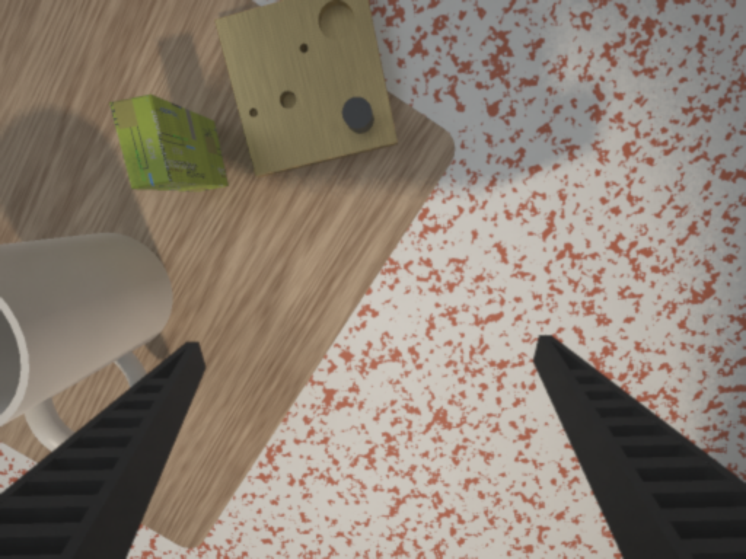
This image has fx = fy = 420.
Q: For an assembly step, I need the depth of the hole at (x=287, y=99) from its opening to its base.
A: about 7 millimeters
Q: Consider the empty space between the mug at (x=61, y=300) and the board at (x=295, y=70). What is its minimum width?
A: about 77 millimeters
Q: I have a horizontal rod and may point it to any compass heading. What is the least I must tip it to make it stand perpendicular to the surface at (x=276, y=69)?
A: about 90°
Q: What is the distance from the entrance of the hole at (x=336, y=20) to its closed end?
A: about 6 millimeters
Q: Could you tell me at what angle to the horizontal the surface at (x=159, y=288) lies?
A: about 90°
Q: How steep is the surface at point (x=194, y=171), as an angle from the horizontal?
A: about 90°
